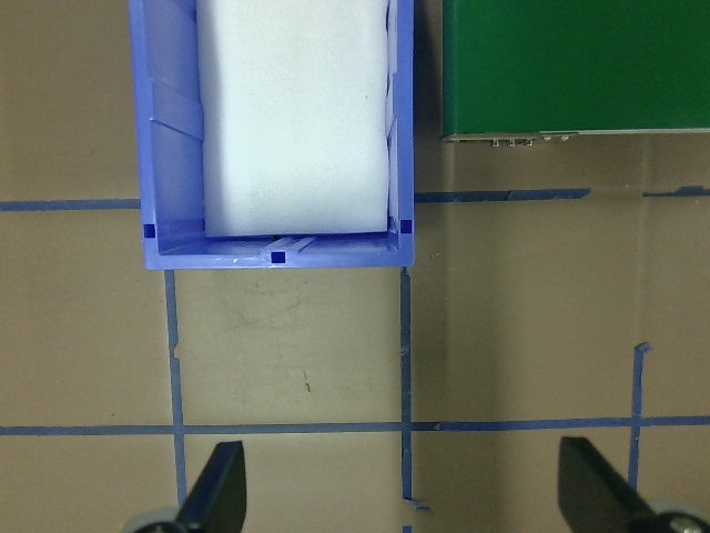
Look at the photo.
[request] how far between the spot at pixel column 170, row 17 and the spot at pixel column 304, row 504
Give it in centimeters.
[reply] 48.7 cm
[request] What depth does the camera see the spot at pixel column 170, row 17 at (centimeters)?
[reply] 41.0 cm
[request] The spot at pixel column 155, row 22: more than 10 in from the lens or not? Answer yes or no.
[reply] Yes
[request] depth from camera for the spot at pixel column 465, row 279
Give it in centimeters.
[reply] 51.9 cm
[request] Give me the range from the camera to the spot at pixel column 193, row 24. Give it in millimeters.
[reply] 456 mm
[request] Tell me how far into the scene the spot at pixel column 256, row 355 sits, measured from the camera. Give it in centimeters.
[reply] 53.4 cm
